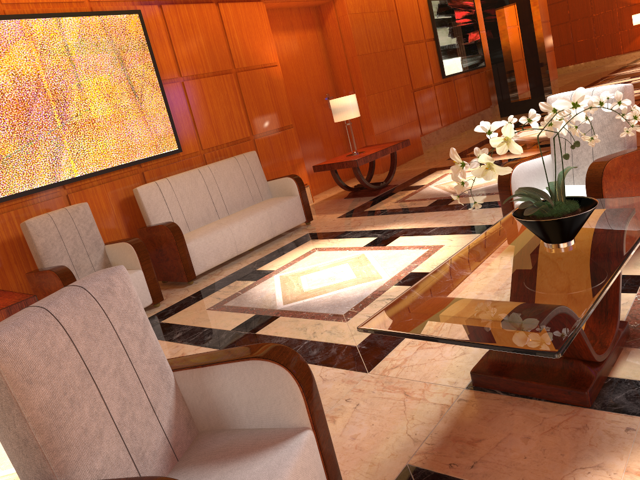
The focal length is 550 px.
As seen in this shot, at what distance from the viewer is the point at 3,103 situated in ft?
14.8

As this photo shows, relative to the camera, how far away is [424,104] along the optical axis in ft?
32.4

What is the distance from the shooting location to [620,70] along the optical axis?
54.5 ft

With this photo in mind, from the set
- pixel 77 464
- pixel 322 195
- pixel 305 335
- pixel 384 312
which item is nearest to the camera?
pixel 77 464

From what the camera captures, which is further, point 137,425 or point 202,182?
point 202,182

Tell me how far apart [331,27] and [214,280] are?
486 cm

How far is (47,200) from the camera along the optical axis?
4778 mm

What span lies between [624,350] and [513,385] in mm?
529

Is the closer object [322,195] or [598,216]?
[598,216]

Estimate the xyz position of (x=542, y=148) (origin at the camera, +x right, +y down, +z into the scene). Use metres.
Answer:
(2.93, -0.91, 7.29)

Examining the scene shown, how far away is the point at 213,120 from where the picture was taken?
6214 mm

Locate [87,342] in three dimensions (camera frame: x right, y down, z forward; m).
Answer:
(-0.63, 0.34, 1.51)

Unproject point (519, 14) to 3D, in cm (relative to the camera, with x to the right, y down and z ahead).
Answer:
(401, -409, 1116)

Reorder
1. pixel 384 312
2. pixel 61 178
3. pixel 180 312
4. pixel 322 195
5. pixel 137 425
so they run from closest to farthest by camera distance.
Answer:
1. pixel 137 425
2. pixel 384 312
3. pixel 180 312
4. pixel 61 178
5. pixel 322 195

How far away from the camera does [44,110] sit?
474 cm

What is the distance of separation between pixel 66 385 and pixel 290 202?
4603 mm

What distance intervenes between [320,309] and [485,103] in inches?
374

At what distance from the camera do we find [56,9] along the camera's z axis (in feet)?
16.2

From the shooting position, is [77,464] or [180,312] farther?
[180,312]

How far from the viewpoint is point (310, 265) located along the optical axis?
4646 mm

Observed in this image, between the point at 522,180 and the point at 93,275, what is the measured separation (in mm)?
2862

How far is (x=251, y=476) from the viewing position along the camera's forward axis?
150 cm

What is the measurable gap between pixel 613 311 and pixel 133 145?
444 centimetres
